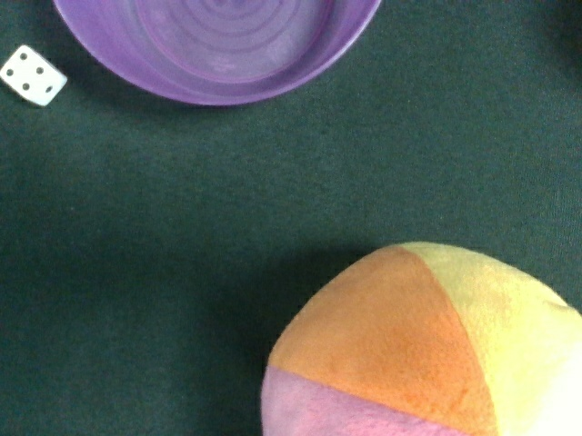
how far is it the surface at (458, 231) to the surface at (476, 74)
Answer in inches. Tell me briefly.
They're about 2.6 in apart.
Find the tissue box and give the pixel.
I can't tell, because I don't see any tissue box.
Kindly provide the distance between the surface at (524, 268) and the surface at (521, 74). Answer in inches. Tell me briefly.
The distance is about 3.1 in.
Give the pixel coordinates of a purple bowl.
(219, 46)
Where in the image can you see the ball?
(428, 354)
